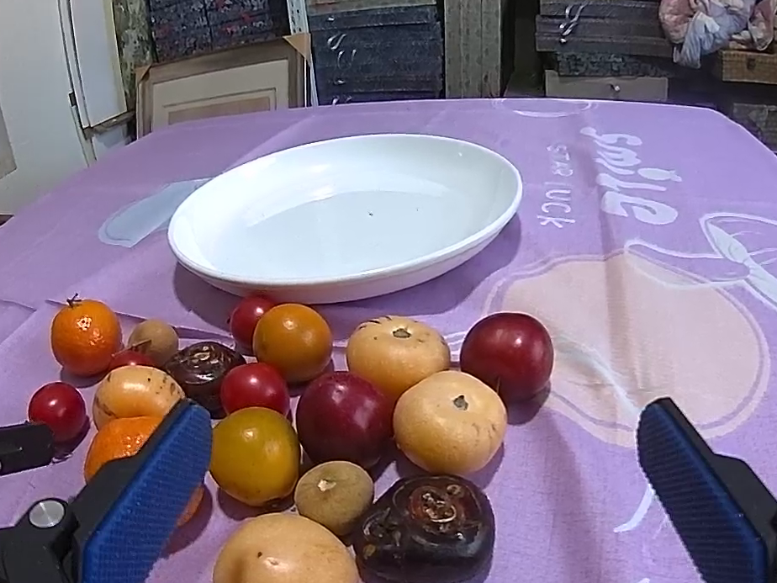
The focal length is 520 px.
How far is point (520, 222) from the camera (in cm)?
37.8
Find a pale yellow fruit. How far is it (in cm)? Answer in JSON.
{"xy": [287, 580], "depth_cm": 12.3}
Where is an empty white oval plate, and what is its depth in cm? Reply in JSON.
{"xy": [348, 220], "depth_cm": 38.7}
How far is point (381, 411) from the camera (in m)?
0.192
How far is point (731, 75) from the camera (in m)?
1.082
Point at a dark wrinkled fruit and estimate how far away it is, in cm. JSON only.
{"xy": [428, 527], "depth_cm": 14.9}
